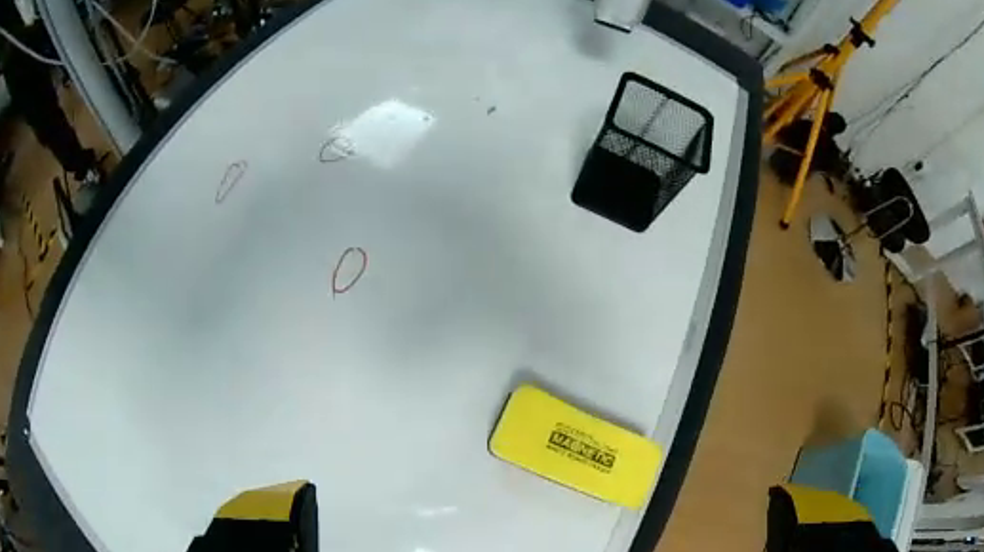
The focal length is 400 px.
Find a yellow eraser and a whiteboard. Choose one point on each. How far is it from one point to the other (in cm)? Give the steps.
Yellow eraser: pixel (547, 436), depth ≈ 23.9 cm
Whiteboard: pixel (349, 252), depth ≈ 27.3 cm
Gap in the image plane ≈ 19.1 cm
Depth gap = 27.3 - 23.9 = 3.4 cm
Distance = √(gap in the image plane² + depth gap²) = √(19.1² + 3.4²) = 19.4 cm
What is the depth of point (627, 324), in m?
0.304
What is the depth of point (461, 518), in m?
0.236
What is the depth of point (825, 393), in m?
1.296
